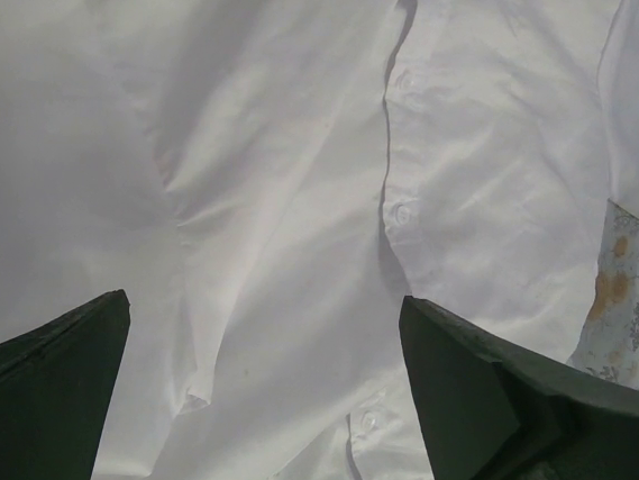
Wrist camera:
Question: Depth-wise, the spot at pixel [453, 471] or the spot at pixel [32, 378]: which comes first? Reply in plain English.
Answer: The spot at pixel [32, 378], it seems.

Question: Which has the lower depth value, the spot at pixel [335, 5] or the spot at pixel [476, 473]? Reply in plain English.
Answer: The spot at pixel [476, 473] is nearer.

Question: How far away does the spot at pixel [568, 314] sit from the point where this was shot? Reply in plain English.
Answer: Roughly 37.0cm from the viewpoint.

Question: is the spot at pixel [45, 452] nearer to camera compared to the spot at pixel [174, 198]
Answer: yes

Question: Work out how far the spot at pixel [476, 473] is from the spot at pixel [335, 5]. Reply in plain English.
Answer: ~21.3cm

